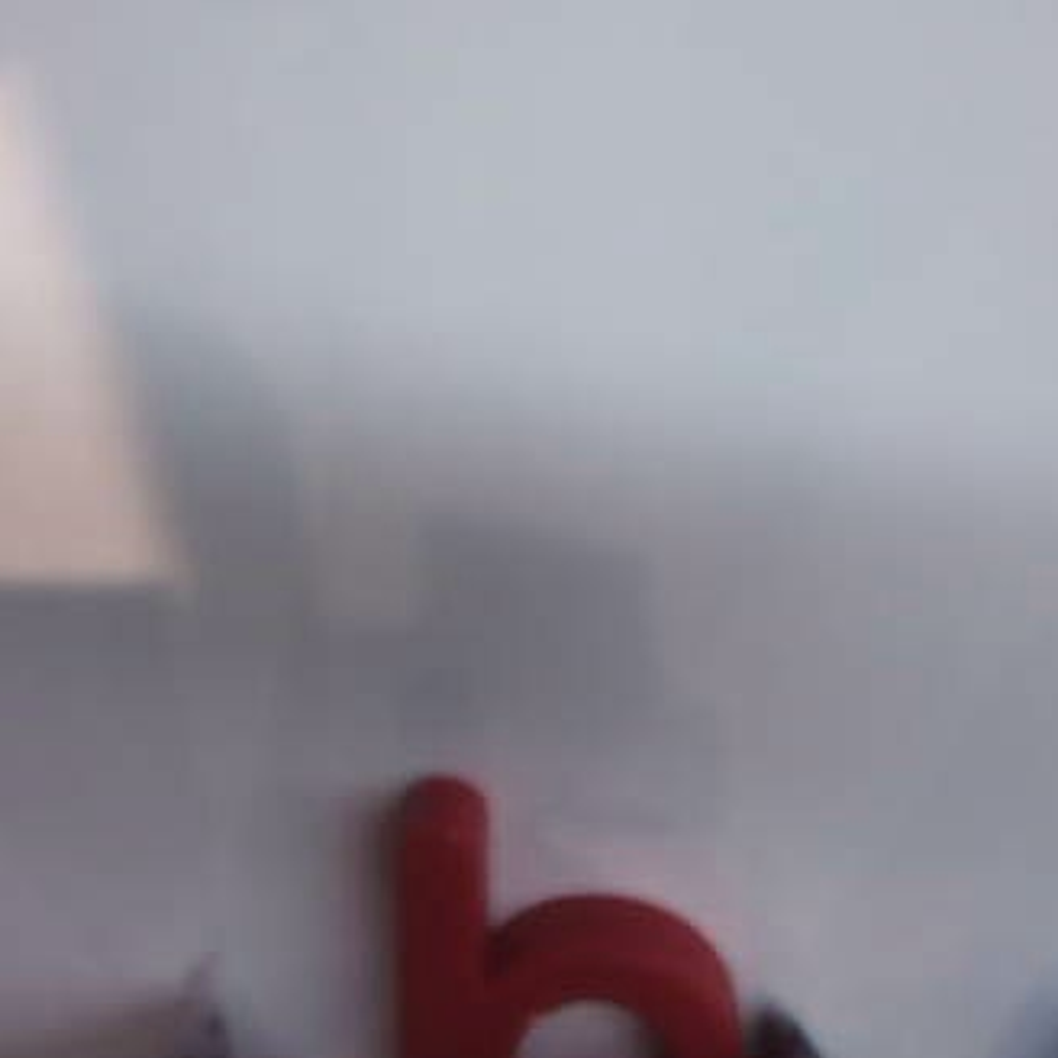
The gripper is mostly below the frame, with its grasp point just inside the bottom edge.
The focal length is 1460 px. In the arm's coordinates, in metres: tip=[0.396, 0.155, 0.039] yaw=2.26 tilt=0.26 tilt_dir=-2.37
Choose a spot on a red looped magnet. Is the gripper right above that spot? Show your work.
Red looped magnet: at (472, 985)
Where the gripper would land: (497, 1037)
Offset right in the image ≈ -0.002 m
Offset up in the image ≈ 0.004 m
Image right, in the arm's axes = (cos(yaw), sin(yaw)) = (cos(2.26), sin(2.26)) = (-0.636, 0.772)
Image up, in the arm's axes = (-sin(yaw), cos(yaw)) = (-0.772, -0.636)
Move = offset right × image right + offset up × image up = -0.002 × (-0.636, 0.772) + 0.004 × (-0.772, -0.636) = (-0.002, -0.004) m
New position = tip + move = (0.396, 0.155) + (-0.002, -0.004) = (0.394, 0.151) m
Distance to move = √((-0.002)² + (-0.004)²) = 0.004 m
Lined up (within 0.02 m)? 0.004 < 0.02, so yes
